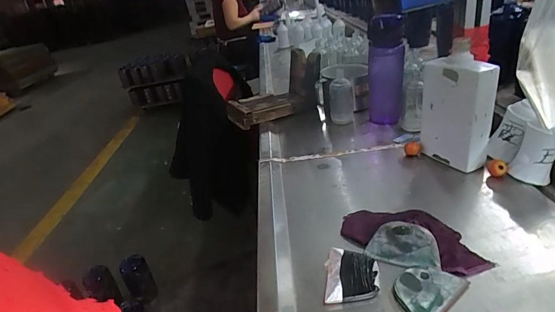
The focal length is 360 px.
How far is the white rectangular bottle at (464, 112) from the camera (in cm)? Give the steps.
Endpoints: (467, 52), (451, 167)
True size ≈ 19.8 cm
Apparent size = √((467 − 451)² + (167 − 52)²) = 116 px
Depth = focal length × true size / apparent size = 360 × 19.8 / 116 = 61.4 cm
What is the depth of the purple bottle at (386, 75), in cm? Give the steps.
Endpoints: (385, 14), (387, 124)
True size ≈ 24.4 cm
Apparent size = √((387 − 385)² + (124 − 14)²) = 110 px
Depth = focal length × true size / apparent size = 360 × 24.4 / 110 = 79.9 cm
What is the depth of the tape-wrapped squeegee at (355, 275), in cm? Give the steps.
Endpoints: (335, 247), (335, 303)
True size ≈ 6.7 cm
Apparent size = 303 − 247 = 56 px
Depth = focal length × true size / apparent size = 360 × 6.7 / 56 = 43.1 cm
